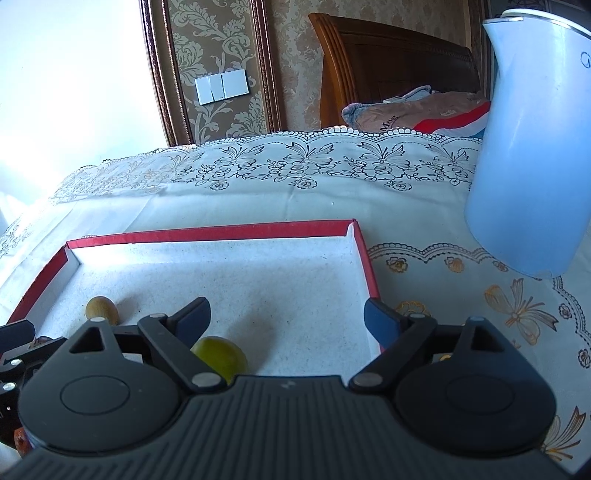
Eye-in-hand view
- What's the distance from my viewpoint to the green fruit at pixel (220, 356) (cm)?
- Roughly 13.1cm.
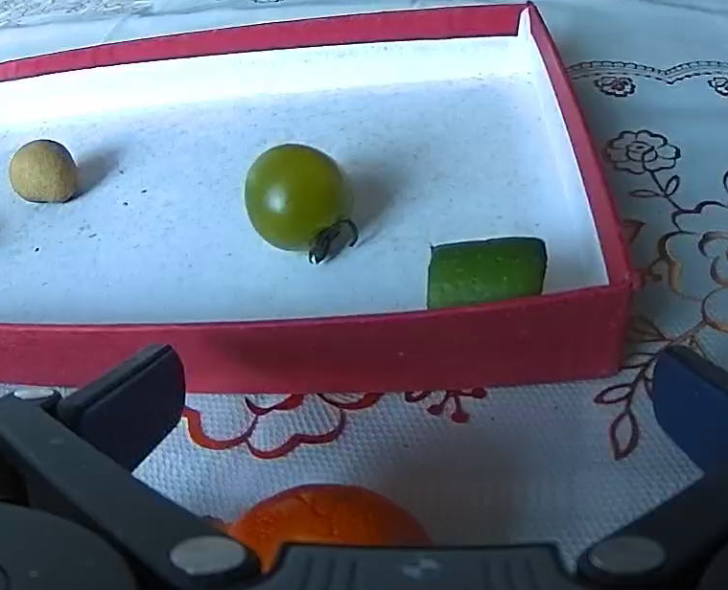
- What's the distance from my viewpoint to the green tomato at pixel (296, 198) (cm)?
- Roughly 21.6cm.
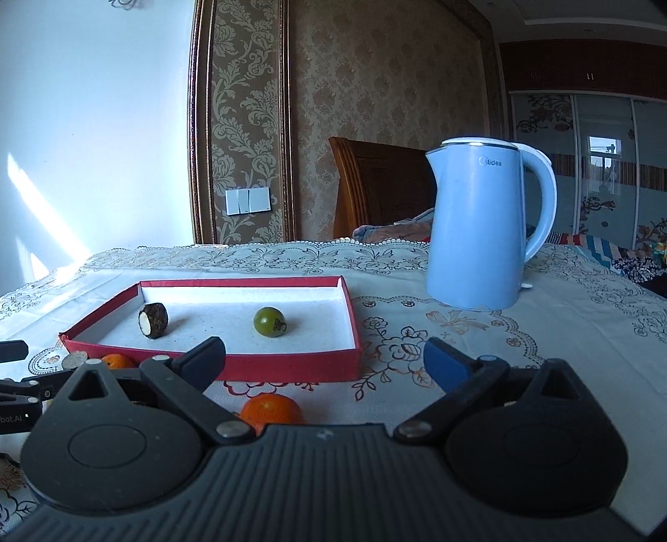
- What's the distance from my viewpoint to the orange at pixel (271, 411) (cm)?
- Roughly 18.6cm.
